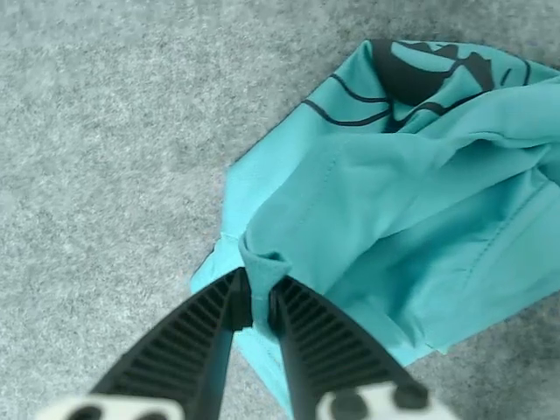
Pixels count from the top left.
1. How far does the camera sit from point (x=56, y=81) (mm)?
Point (x=56, y=81) sits about 212 mm away.
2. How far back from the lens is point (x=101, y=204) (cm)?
Roughly 23.1 cm.
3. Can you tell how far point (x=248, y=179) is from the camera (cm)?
Somewhere near 21.3 cm.
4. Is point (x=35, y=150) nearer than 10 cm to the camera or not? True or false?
false
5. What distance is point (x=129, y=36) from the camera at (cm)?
I'd estimate 20.6 cm.
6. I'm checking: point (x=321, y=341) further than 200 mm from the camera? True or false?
false
